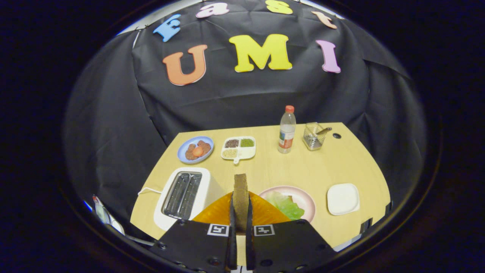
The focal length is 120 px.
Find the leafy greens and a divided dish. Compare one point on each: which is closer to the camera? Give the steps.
Leafy greens: pixel (285, 204), depth ≈ 30.1 cm
Divided dish: pixel (239, 148), depth ≈ 57.4 cm
Comparison: 30.1 < 57.4
Answer: leafy greens
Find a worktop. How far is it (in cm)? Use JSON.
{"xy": [302, 167], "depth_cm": 45.3}
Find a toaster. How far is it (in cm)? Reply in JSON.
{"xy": [185, 197], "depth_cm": 23.1}
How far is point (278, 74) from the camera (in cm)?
64.3
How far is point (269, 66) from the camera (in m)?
0.61
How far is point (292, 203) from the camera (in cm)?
30.4
